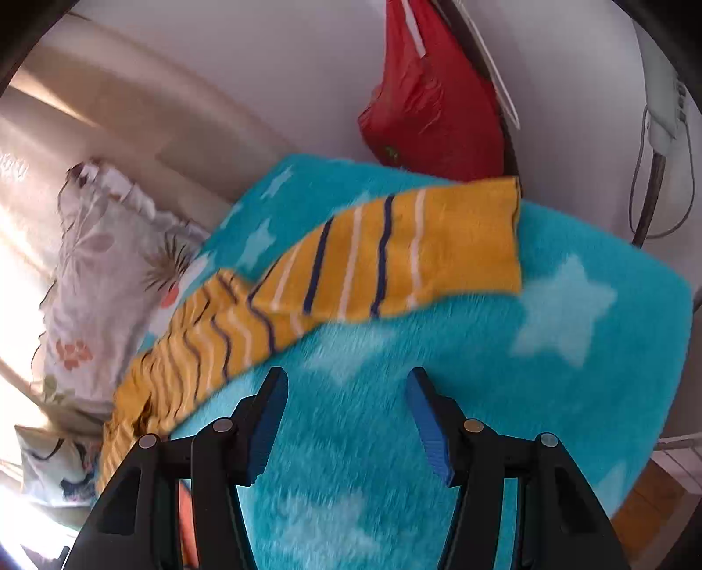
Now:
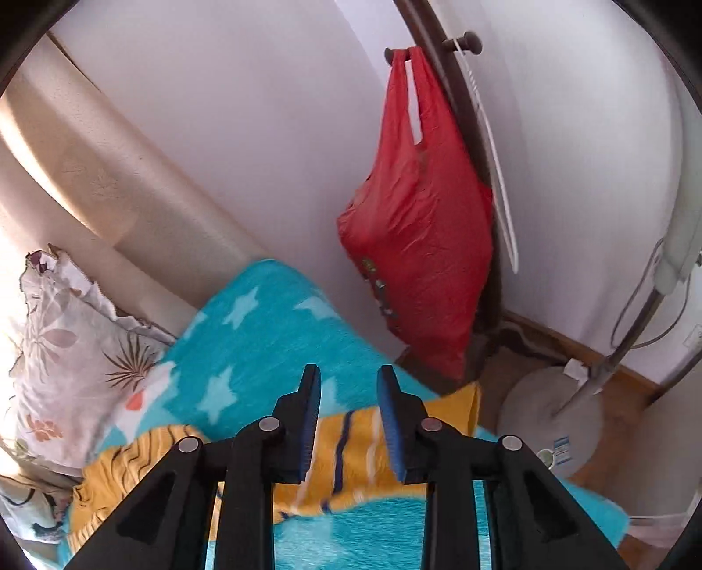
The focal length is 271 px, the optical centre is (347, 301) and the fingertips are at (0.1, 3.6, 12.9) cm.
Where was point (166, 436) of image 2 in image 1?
[201, 300]
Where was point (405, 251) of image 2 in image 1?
[422, 133]
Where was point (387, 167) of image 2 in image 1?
[394, 65]
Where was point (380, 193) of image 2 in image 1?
[392, 85]
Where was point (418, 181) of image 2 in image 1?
[424, 73]
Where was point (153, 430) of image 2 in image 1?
[188, 299]
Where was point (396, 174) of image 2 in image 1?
[404, 69]
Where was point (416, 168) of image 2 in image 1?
[420, 63]
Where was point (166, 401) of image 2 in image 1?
[202, 278]
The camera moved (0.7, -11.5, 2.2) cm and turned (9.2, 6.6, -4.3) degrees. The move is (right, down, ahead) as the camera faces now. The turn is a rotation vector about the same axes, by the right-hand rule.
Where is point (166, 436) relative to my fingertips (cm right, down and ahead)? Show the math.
In image 1: (201, 300)
Lens distortion: too large to triangulate
Depth ≈ 20.4 cm
Right of the camera ≈ -18.4 cm
Down from the camera ≈ 13.8 cm
From the fingertips = (right, down, depth) - fingertips = (-18.4, 13.8, 20.4) - (0.1, 3.6, 12.9) = (-18.5, 10.2, 7.5) cm
Would the fingertips close on that exact spot? no
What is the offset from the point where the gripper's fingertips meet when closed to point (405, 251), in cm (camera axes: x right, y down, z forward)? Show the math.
In image 1: (422, 133)
Lens distortion: too large to triangulate
Depth ≈ 35.6 cm
Right of the camera ≈ 7.9 cm
Down from the camera ≈ -6.8 cm
From the fingertips = (right, down, depth) - fingertips = (7.9, -6.8, 35.6) - (0.1, 3.6, 12.9) = (7.8, -10.4, 22.7) cm
Would the fingertips close on that exact spot? no
